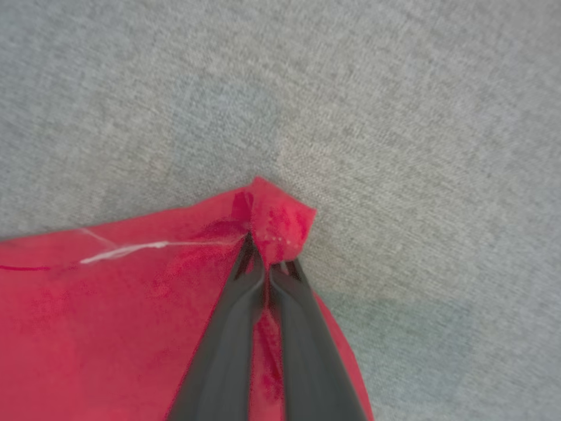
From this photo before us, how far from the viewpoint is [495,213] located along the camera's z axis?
0.347ft

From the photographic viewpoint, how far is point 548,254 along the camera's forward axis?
0.11 metres

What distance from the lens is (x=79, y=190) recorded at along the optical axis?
8.6 centimetres

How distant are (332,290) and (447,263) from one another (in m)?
0.04

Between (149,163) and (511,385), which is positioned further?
(511,385)

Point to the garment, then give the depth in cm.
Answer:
(57, 327), 8.8 cm

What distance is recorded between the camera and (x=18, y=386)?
0.09 m

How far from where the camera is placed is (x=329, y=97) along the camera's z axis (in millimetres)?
91

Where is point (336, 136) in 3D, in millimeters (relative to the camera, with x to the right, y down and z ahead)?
(18, -24, 94)

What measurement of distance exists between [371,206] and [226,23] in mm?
74

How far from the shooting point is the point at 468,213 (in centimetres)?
10.4

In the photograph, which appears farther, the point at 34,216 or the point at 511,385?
the point at 511,385

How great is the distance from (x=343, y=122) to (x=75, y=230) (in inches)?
3.70

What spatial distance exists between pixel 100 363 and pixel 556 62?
18.8 cm

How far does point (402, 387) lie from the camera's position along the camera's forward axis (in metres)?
0.12

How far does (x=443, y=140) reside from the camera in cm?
9.9

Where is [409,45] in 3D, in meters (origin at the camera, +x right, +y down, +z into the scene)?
(0.041, -0.052, 0.093)

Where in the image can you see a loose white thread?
(127,251)

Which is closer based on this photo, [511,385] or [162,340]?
[162,340]
